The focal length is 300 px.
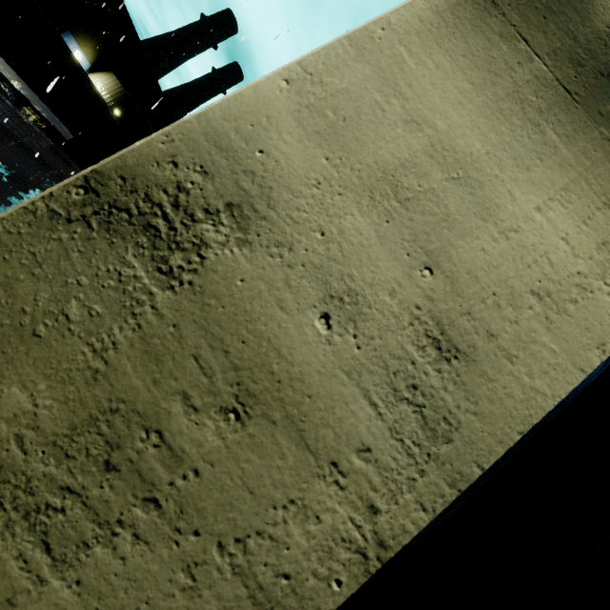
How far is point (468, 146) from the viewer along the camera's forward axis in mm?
680

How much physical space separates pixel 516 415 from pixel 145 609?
726mm

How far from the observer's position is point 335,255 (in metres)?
0.61

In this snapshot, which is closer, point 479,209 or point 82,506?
point 82,506

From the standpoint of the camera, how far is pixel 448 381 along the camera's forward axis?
1.94 ft

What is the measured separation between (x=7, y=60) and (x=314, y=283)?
23.1 meters

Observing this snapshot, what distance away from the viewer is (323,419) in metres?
0.56

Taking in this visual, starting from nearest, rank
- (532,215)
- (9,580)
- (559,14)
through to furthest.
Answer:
1. (9,580)
2. (532,215)
3. (559,14)

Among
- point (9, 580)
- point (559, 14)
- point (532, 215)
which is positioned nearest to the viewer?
point (9, 580)

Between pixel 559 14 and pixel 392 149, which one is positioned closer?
pixel 392 149

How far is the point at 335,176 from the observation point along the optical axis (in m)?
0.64

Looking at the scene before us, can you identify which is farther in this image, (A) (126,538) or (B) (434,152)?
(B) (434,152)

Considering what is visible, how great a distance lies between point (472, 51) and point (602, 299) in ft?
2.10

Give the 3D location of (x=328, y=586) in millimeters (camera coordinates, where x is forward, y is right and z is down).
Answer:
(515, 39, 476)

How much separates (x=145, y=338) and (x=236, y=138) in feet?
1.44

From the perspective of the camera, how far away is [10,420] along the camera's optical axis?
0.51 m

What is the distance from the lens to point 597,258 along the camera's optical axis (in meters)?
0.67

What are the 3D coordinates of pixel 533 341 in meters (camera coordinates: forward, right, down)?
(0.62, 0.46, 0.07)

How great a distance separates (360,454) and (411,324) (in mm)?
261

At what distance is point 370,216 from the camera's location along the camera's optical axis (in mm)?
630

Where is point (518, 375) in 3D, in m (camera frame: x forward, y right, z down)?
(0.61, 0.43, 0.14)

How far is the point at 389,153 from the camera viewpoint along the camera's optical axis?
658 millimetres

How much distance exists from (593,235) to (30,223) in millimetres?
1151
